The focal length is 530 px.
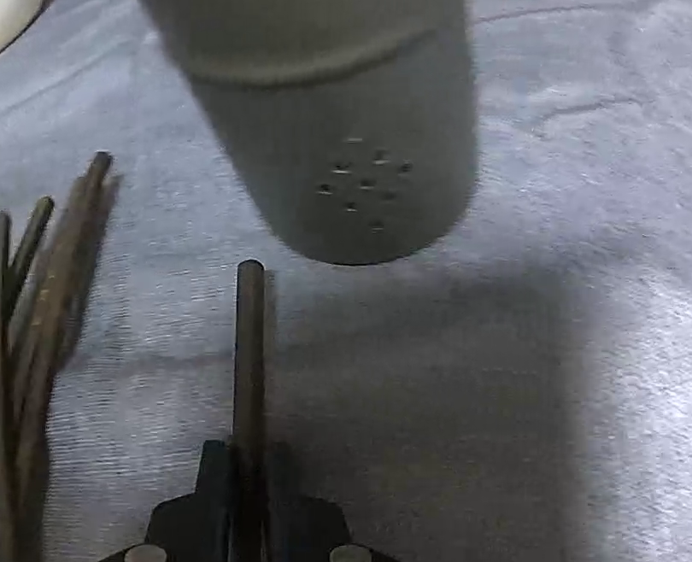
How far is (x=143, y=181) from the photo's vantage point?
0.198m

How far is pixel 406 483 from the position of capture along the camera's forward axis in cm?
11.9

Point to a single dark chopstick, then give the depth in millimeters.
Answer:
(249, 348), 141 millimeters

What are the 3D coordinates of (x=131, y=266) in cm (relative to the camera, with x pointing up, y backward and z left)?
(0.6, -17.5, 7.5)

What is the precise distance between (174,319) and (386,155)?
8.5 centimetres

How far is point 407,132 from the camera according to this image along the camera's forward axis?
11.7cm

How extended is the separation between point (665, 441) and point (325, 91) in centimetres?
11.4

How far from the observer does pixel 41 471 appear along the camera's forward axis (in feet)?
0.440

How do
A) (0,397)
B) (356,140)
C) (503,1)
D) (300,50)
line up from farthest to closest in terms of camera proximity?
(503,1) > (0,397) > (356,140) > (300,50)

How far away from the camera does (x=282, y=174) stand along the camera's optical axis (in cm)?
12.9

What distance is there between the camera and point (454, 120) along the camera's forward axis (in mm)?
125

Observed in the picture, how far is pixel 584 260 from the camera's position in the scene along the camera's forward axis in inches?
5.50

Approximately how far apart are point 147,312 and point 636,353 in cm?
14.7

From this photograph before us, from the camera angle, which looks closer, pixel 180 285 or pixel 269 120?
pixel 269 120

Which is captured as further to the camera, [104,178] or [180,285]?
[104,178]

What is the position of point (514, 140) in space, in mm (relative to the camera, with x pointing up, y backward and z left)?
(48, -170, -59)

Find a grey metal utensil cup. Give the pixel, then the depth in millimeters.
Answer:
(317,57), 95 millimeters

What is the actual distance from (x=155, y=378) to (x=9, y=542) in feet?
0.225

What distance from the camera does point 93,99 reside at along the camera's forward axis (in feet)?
0.815
